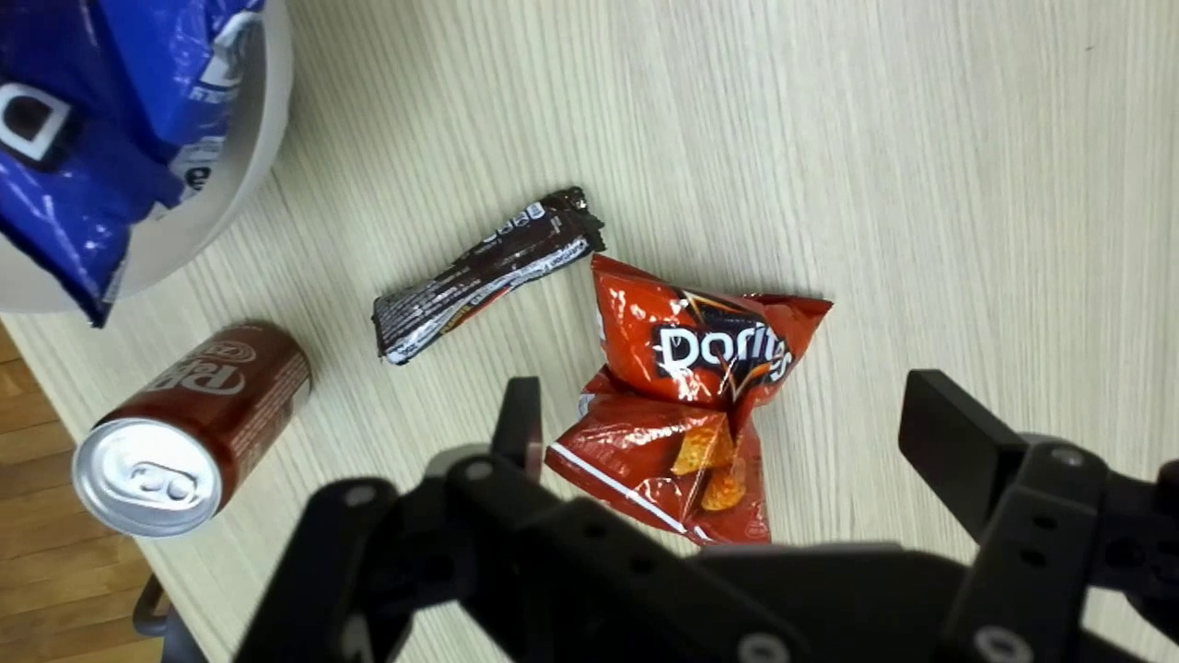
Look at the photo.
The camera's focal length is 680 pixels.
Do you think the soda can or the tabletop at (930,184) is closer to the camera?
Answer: soda can
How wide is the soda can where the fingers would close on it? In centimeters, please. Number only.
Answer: 6.0
